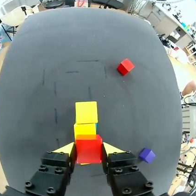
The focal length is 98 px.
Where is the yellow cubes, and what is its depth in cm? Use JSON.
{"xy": [87, 112], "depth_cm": 13.6}
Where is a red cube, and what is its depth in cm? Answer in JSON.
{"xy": [88, 149], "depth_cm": 10.4}
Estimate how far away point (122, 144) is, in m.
0.222
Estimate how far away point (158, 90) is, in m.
0.256
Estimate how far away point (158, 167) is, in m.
0.222
